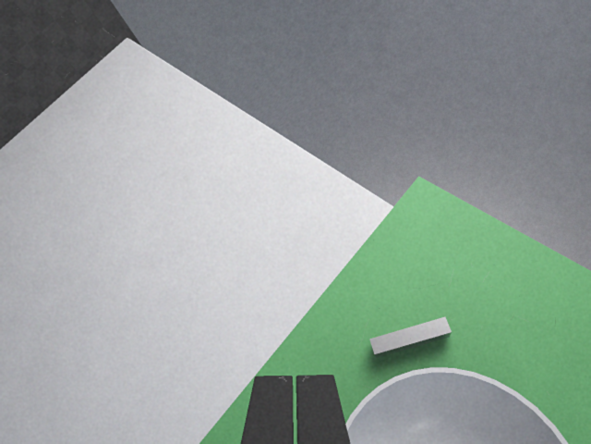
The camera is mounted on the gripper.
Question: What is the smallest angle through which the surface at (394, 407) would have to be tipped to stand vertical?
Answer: 36 degrees.

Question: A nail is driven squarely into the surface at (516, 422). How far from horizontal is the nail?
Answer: 32 degrees.

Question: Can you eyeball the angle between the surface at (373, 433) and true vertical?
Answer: 37 degrees.

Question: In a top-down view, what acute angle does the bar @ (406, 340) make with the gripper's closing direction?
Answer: 13 degrees.

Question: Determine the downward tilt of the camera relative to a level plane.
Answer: 61 degrees.

